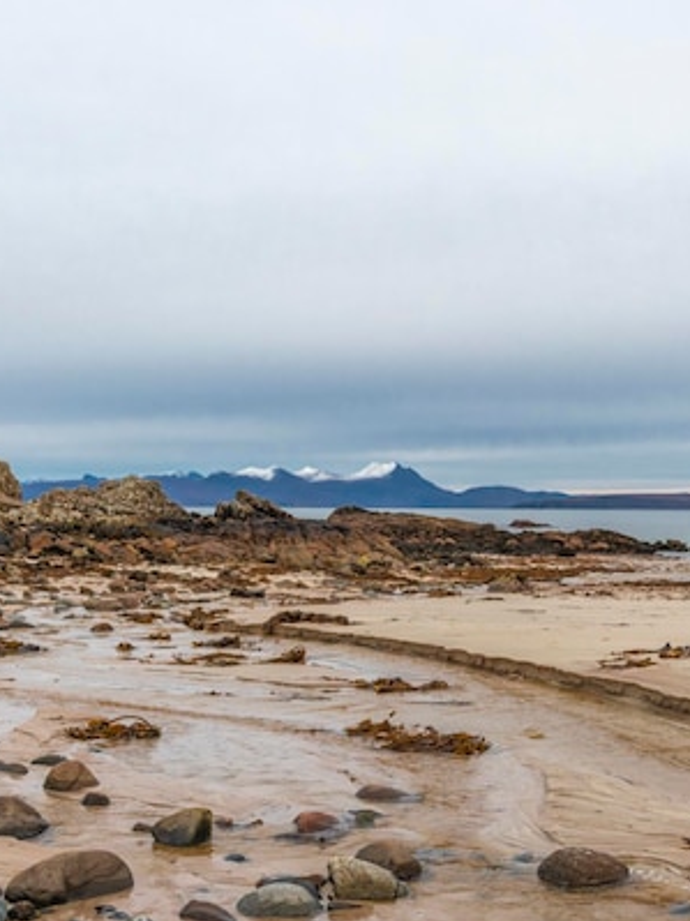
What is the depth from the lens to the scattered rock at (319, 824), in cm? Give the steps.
Opposite edges: (293, 821), (340, 821)
True size across the line of sight ≈ 32.8 cm
Apparent size = 340 - 293 = 47 px
Focal length ≈ 1030 px
Distance from the camera = focal length * true size / apparent size = 1030 * 32.8 / 47 = 718.8 cm
